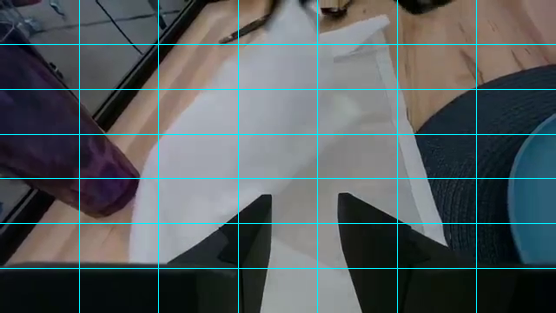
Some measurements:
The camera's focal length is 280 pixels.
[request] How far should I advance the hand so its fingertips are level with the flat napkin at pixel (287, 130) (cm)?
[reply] 18.4 cm
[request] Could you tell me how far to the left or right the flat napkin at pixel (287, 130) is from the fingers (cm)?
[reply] left 0.4 cm
